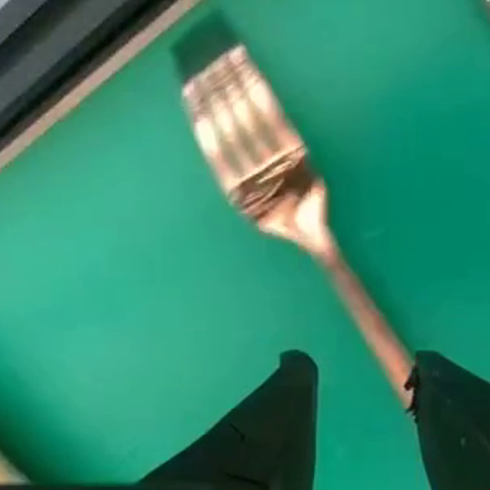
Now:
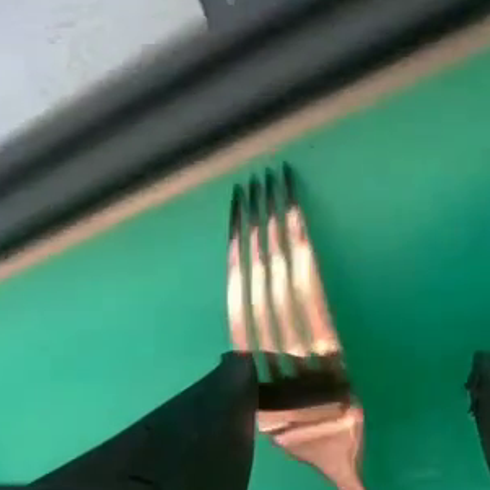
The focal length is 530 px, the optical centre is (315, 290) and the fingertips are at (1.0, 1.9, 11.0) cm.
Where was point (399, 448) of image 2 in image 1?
[357, 215]
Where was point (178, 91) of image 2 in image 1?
out of view
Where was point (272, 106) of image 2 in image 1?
out of view
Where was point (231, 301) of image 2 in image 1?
[205, 142]
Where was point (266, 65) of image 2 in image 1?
out of view
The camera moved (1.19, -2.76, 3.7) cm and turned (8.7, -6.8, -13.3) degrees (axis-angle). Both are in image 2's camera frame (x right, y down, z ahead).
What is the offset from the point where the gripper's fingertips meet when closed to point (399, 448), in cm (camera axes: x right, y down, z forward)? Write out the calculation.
Same point in image 1: (357, 215)
Lens distortion: small
With the camera's turn undone = (357, 215) rotated by (-8.7, 6.8, 13.3) degrees = (427, 314)
Shift in y = 314 - 448 = -134 px
Pixels from centre = 314 - 290 = 24 px
Depth = (focal length × move down - pixels from centre × move ahead) / shift = (530 × (-2.76) - 24 × 3.7) / (-134) = (-1462.8 - 88.8) / (-134) = -1551.6 / (-134) = 11.6 cm
Right of the camera = (x - centre x) × depth / focal length = (399 - 315) × 11.6 / 530 = 1.8 cm
Down from the camera = (y - centre y) × depth / focal length = (448 - 290) × 11.6 / 530 = 3.5 cm
From the fingertips = (right, down, depth) - fingertips = (1.8, 3.5, 11.6) - (1.0, 1.9, 11.0) = (0.8, 1.6, 0.6) cm
Between the fingers? maybe
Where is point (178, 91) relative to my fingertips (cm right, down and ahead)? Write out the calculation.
Same point in image 1: out of view, so can't triangulate
Estimated depth ≈ 11.6 cm
Right of the camera = (x - centre x) × depth / focal length = (178 - 315) × 11.6 / 530 = -3.0 cm
Down from the camera = (y - centre y) × depth / focal length = (91 - 290) × 11.6 / 530 = -4.4 cm
From the fingertips = (right, down, depth) - fingertips = (-3.0, -4.4, 11.6) - (1.0, 1.9, 11.0) = (-4.0, -6.3, 0.6) cm
Between the fingers? no
